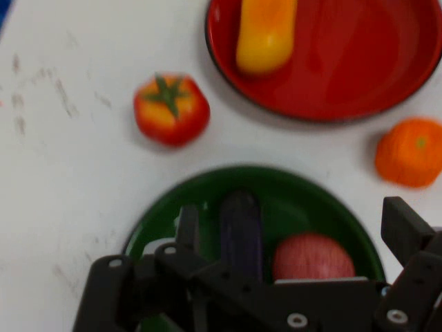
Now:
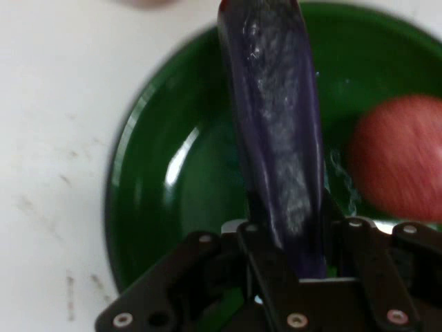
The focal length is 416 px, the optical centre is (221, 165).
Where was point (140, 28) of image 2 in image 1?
[154, 161]
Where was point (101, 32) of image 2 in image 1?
[128, 161]
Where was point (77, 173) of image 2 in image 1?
[96, 254]
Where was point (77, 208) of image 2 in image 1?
hidden
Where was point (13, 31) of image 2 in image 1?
[69, 153]
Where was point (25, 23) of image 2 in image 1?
[78, 148]
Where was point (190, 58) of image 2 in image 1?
[182, 189]
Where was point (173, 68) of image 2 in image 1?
[170, 195]
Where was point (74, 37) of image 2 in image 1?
[109, 162]
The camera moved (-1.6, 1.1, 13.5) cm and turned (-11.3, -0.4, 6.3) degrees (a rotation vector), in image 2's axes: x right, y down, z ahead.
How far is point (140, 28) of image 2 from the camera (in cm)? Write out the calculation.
In image 1: (154, 161)
Lens distortion: small
With the camera's turn undone = (154, 161) rotated by (11.3, 0.4, -6.3) degrees = (151, 85)
Shift in y = 85 - 28 = 57 px
Pixels from centre = 85 - 165 = -80 px
Depth = (focal length * move down - pixels from centre * move ahead) / shift = (416 * 1.1 - (-80) * 13.5) / 57 = (457.6 - (-1080)) / 57 = 1537.6 / 57 = 27.0 cm
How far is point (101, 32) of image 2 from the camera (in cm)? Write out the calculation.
In image 1: (128, 161)
Lens distortion: small
With the camera's turn undone = (128, 161) rotated by (11.3, 0.4, -6.3) degrees = (125, 88)
Shift in y = 88 - 32 = 56 px
Pixels from centre = 88 - 165 = -77 px
Depth = (focal length * move down - pixels from centre * move ahead) / shift = (416 * 1.1 - (-77) * 13.5) / 56 = (457.6 - (-1039.5)) / 56 = 1497.1 / 56 = 26.7 cm
